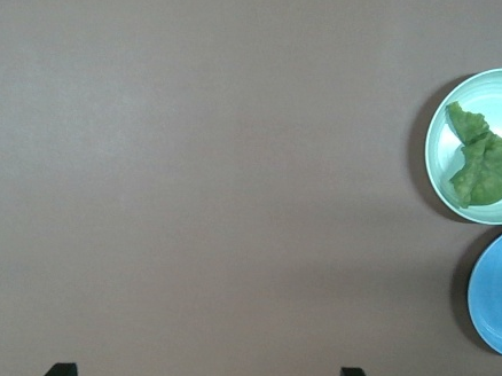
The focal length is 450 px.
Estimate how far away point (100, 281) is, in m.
0.60
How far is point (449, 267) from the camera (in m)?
0.61
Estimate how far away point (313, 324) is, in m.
0.62
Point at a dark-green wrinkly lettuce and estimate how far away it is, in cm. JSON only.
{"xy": [479, 181], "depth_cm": 57.2}
